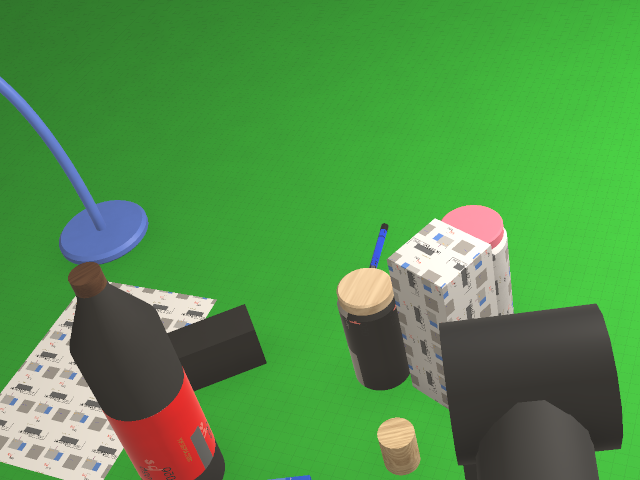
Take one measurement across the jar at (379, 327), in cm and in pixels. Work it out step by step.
Actual span ~ 6.0 cm
Edge pixels: (345, 335), (399, 323)
Span in the image = sqrt((399 - 345)**2 + (335 - 323)**2) = 55 px
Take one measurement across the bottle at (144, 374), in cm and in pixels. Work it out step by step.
Actual span ~ 8.6 cm
Edge pixels: (95, 397), (178, 359)
Span in the image = sqrt((178 - 95)**2 + (397 - 359)**2) = 91 px
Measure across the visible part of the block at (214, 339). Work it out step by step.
Actual span ~ 7.7 cm
Edge pixels: (206, 318), (229, 377)
Span in the image = sqrt((229 - 206)**2 + (377 - 318)**2) = 63 px
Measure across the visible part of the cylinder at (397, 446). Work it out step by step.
Actual span ~ 3.7 cm
Edge pixels: (381, 450), (416, 442)
Span in the image = sqrt((416 - 381)**2 + (450 - 442)**2) = 36 px
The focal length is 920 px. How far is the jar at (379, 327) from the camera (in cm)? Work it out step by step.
Distance from the camera = focal length * actual span / span in the image = 920 * 6.0 / 55 = 100.4 cm
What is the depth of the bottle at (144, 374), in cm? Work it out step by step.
Distance from the camera = focal length * actual span / span in the image = 920 * 8.6 / 91 = 86.9 cm
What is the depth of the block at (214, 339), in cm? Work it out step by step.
Distance from the camera = focal length * actual span / span in the image = 920 * 7.7 / 63 = 112.4 cm
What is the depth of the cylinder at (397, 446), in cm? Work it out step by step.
Distance from the camera = focal length * actual span / span in the image = 920 * 3.7 / 36 = 94.6 cm
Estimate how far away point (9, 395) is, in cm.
115.6
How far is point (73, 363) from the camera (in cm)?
117.6
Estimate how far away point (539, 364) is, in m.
0.538
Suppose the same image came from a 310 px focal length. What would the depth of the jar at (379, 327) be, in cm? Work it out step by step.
Distance from the camera = focal length * actual span / span in the image = 310 * 6.0 / 55 = 33.8 cm
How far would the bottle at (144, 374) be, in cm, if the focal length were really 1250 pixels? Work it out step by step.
Distance from the camera = focal length * actual span / span in the image = 1250 * 8.6 / 91 = 118.1 cm
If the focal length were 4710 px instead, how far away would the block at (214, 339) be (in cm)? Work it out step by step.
Distance from the camera = focal length * actual span / span in the image = 4710 * 7.7 / 63 = 575.7 cm
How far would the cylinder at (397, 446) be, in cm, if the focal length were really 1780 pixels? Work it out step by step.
Distance from the camera = focal length * actual span / span in the image = 1780 * 3.7 / 36 = 182.9 cm
